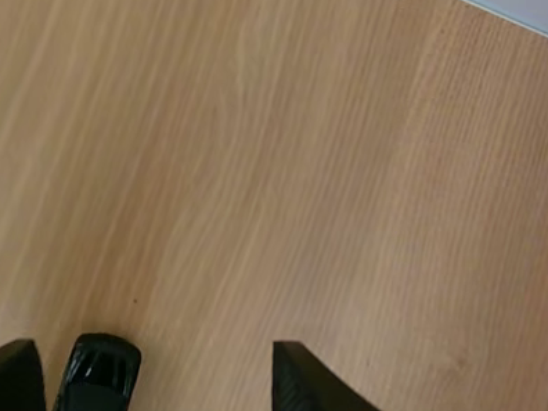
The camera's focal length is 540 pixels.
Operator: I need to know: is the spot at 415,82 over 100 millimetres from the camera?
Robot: Yep
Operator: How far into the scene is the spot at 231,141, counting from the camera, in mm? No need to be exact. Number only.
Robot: 231
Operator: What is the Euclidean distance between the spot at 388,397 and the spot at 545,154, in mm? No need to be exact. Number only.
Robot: 138
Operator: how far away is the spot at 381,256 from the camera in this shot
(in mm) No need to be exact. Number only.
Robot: 246
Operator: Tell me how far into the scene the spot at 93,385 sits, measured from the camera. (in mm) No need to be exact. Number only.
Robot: 193
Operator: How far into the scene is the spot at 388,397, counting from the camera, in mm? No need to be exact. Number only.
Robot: 243
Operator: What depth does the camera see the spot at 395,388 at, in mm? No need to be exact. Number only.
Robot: 244
